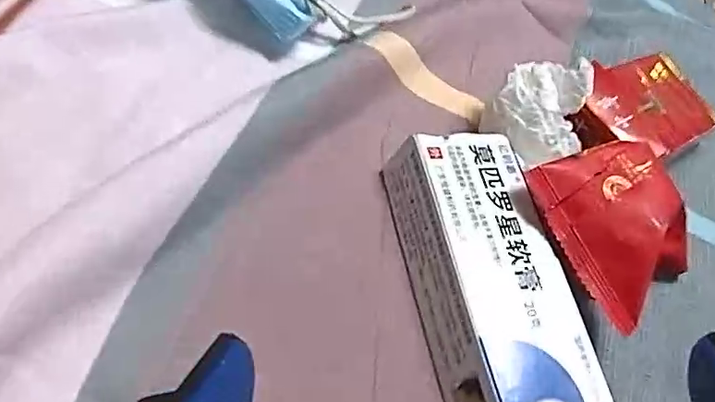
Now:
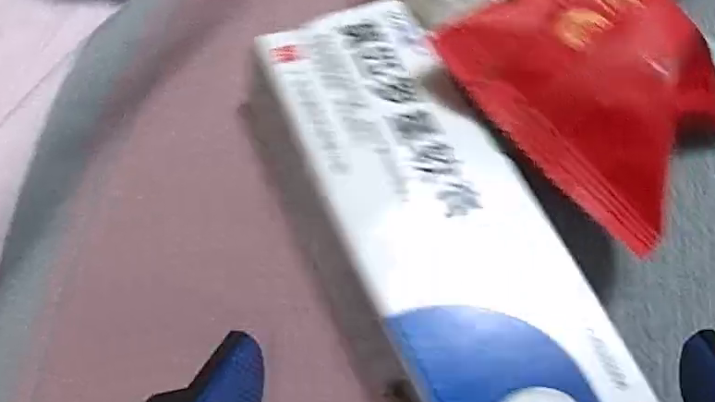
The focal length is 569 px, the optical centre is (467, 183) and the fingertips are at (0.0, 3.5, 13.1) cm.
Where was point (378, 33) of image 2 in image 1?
[491, 157]
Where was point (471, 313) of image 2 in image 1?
[526, 347]
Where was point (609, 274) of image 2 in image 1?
[603, 344]
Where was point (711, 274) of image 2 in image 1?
[658, 362]
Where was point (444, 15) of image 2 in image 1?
[531, 153]
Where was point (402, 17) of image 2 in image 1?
[508, 150]
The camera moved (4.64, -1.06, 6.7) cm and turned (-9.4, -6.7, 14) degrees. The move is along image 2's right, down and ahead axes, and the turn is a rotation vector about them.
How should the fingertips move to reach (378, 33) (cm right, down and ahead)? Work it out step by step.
In image 1: (491, 157)
Lens distortion: small
Corrected for the turn = (491, 157) rotated by (9.4, 6.7, -14) degrees = (540, 48)
Parallax in x = 540 - 378 = 162 px
Pixels from centre = 540 - 467 = 73 px
Depth = (focal length * move right - pixels from centre * move ahead) / parallax = (569 * 4.64 - 73 * 6.7) / 162 = (2640.16 - 489.1) / 162 = 2151.06 / 162 = 13.3 cm
Right of the camera = (x - centre x) * depth / focal length = (378 - 467) * 13.3 / 569 = -2.1 cm
Down from the camera = (y - centre y) * depth / focal length = (33 - 183) * 13.3 / 569 = -3.5 cm
From the fingertips = (right, down, depth) - fingertips = (-2.1, -3.5, 13.3) - (0.0, 3.5, 13.1) = (-2.1, -7.0, 0.2) cm
Would closing now pinch that exact spot? no
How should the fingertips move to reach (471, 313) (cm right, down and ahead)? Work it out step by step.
In image 1: (526, 347)
Lens distortion: small
Corrected for the turn = (526, 347) rotated by (9.4, 6.7, -14) degrees = (618, 226)
Parallax in x = 618 - 471 = 147 px
Pixels from centre = 618 - 467 = 151 px
Depth = (focal length * move right - pixels from centre * move ahead) / parallax = (569 * 4.64 - 151 * 6.7) / 147 = (2640.16 - 1011.7) / 147 = 1628.46 / 147 = 11.1 cm
Right of the camera = (x - centre x) * depth / focal length = (471 - 467) * 11.1 / 569 = 0.1 cm
Down from the camera = (y - centre y) * depth / focal length = (313 - 183) * 11.1 / 569 = 2.5 cm
From the fingertips = (right, down, depth) - fingertips = (0.1, 2.5, 11.1) - (0.0, 3.5, 13.1) = (0.1, -1.0, -2.0) cm
Would closing now pinch that exact spot? maybe
